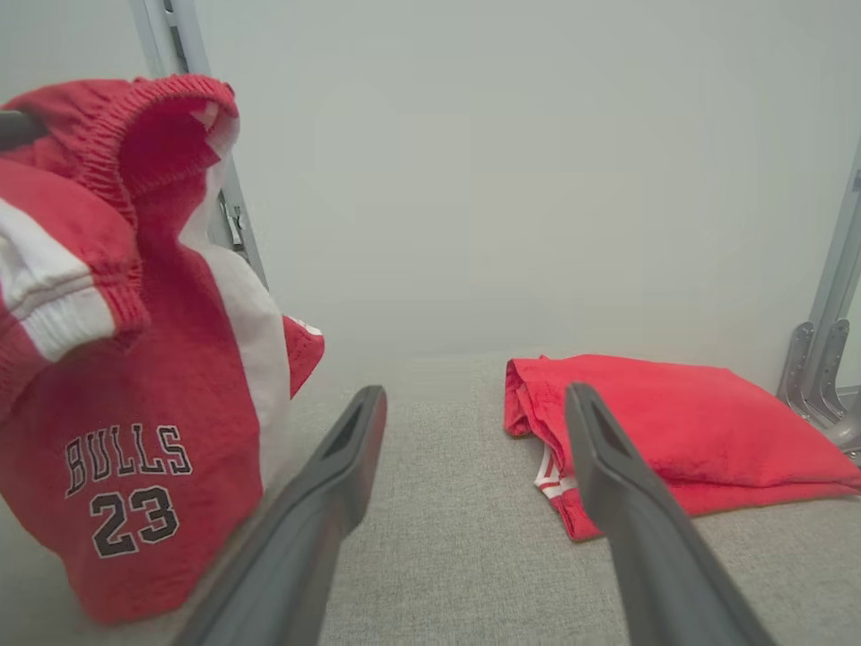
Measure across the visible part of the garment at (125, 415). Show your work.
Physical span ≈ 21.8 cm
Opposite edges: (10, 102), (190, 590)
Span in pixels = √((190 − 10)² + (590 − 102)²) = 520 px
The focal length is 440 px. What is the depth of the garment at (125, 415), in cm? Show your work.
Depth = focal length × physical span / span in pixels = 440 × 21.8 / 520 = 18.4 cm
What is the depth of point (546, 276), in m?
0.739
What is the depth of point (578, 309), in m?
0.768
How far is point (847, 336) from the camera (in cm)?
78.1
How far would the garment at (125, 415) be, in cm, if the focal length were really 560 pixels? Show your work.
Depth = focal length × physical span / span in pixels = 560 × 21.8 / 520 = 23.5 cm
